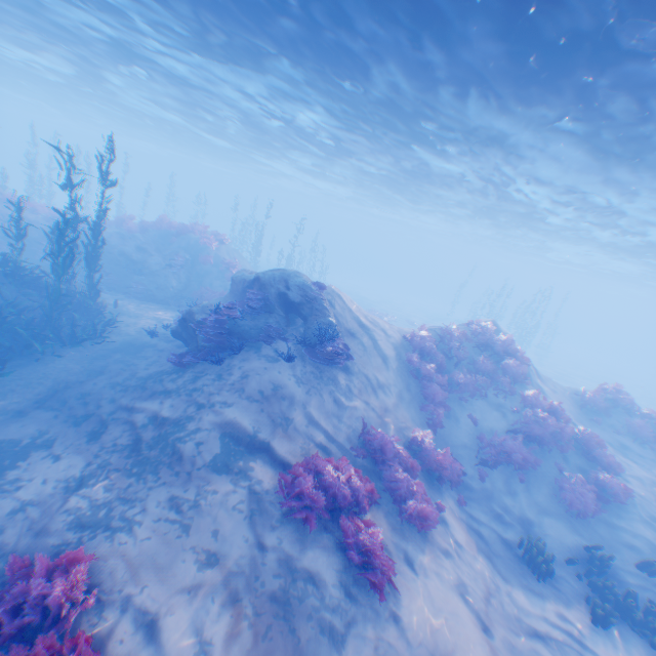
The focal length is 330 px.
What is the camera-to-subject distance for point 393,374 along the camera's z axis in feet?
41.8

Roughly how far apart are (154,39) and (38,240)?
13.4 m

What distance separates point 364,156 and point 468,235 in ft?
105

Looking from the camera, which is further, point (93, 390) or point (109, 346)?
point (109, 346)

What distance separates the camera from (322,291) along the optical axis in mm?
13398

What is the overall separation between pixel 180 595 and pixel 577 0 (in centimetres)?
1439

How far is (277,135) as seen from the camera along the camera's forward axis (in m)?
26.1

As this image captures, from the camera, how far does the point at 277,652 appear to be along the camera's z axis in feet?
17.7

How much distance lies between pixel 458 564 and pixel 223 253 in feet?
76.4

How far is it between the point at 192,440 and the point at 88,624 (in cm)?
359

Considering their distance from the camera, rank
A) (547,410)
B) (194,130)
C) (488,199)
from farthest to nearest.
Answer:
(194,130) > (488,199) > (547,410)

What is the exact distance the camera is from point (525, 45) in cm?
895

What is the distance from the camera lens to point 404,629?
636 cm

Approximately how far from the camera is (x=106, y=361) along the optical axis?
11500 mm

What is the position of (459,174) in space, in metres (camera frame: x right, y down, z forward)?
(8.82, -10.26, 21.95)

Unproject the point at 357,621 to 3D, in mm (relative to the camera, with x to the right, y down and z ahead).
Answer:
(547, 5494, 6137)

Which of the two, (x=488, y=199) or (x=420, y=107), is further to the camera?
(x=488, y=199)

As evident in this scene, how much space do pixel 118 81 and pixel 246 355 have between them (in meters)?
26.8

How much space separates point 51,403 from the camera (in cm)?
938

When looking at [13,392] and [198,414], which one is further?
[13,392]

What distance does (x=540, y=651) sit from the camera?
732 cm

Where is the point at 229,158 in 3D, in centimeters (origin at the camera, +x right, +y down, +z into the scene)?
(-1382, -2369, 4581)

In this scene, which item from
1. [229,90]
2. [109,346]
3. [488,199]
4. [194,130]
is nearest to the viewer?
[109,346]
